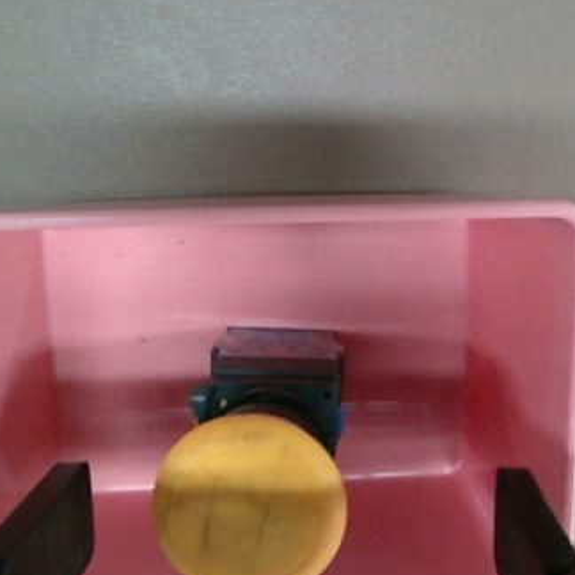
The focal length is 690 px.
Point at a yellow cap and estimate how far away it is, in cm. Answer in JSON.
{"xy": [252, 508], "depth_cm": 13.2}
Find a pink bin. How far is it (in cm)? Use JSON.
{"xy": [47, 338], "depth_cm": 20.0}
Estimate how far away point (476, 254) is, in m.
0.206
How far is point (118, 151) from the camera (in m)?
0.198
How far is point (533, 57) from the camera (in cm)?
20.4
